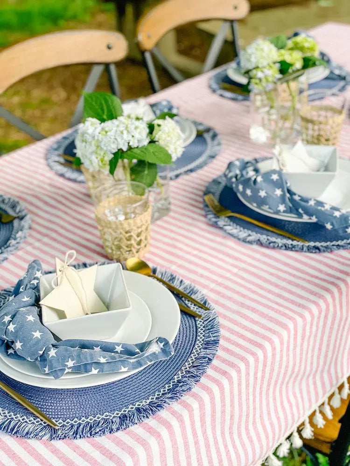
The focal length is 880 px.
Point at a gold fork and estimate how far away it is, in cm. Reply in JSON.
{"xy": [228, 213], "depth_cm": 153.1}
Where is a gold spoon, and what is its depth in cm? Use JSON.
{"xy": [148, 272], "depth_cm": 140.3}
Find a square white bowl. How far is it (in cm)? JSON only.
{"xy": [91, 321], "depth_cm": 122.5}
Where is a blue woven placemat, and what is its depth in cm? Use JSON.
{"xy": [178, 169], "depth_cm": 171.6}
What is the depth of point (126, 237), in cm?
143.3
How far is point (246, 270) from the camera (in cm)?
141.2
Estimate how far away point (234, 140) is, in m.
1.84
